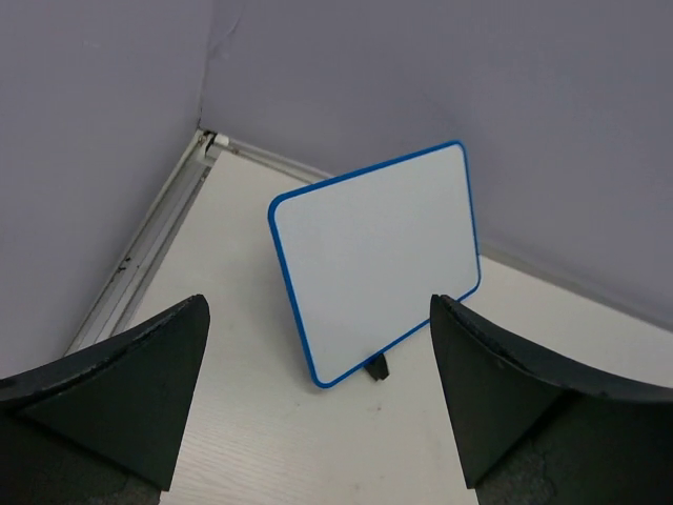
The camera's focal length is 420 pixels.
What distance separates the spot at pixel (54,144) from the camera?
0.276m
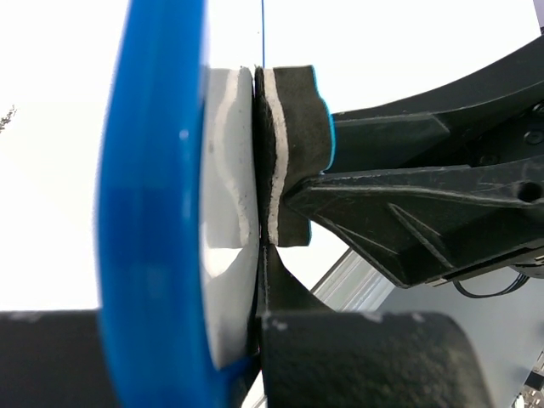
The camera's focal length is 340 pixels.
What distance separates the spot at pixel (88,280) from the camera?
0.261m
